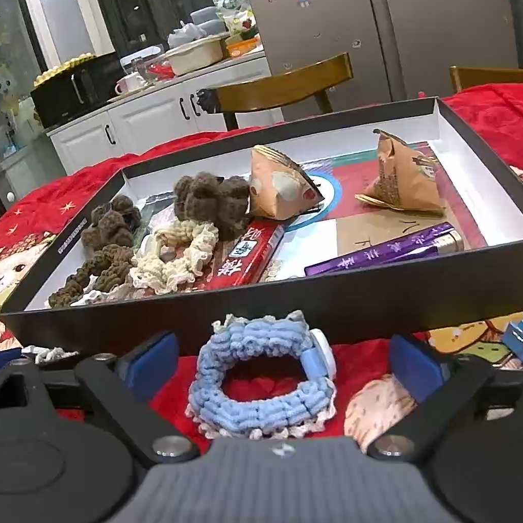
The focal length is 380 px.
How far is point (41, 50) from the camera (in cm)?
183.7
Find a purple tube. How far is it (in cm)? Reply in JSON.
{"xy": [381, 252], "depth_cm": 18.5}
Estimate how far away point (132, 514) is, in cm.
3.9
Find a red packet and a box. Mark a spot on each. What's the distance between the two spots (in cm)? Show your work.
Red packet: pixel (248, 252), depth ≈ 21.9 cm
Box: pixel (408, 296), depth ≈ 14.8 cm
Offset across the image ≈ 7.3 cm
Depth offset = 21.9 − 14.8 = 7.1 cm
Distance = √(offset across the image² + depth offset²) = √(7.3² + 7.1²) = 10.2 cm
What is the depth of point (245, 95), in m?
1.042
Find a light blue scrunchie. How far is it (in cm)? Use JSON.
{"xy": [261, 375], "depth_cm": 16.3}
